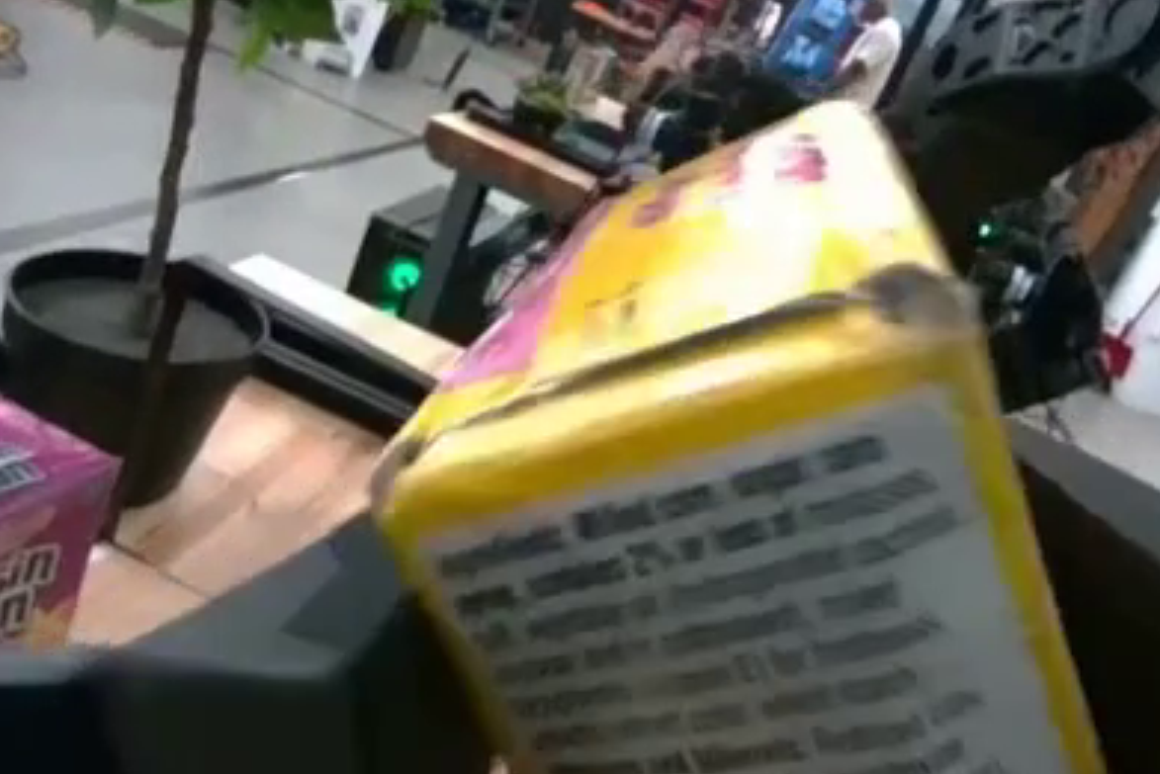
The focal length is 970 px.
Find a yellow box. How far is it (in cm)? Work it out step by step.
Pixel: (701, 508)
Endpoints: (429, 609), (1007, 449)
Size in the image = sqrt((1007 - 429)^2 + (609 - 449)^2) = 600 px
Actual size ≈ 4.1 cm
Depth = focal length * actual size / size in the image = 970 * 4.1 / 600 = 6.6 cm
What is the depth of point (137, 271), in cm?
51.9
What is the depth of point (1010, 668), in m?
0.07
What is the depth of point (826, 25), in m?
3.04
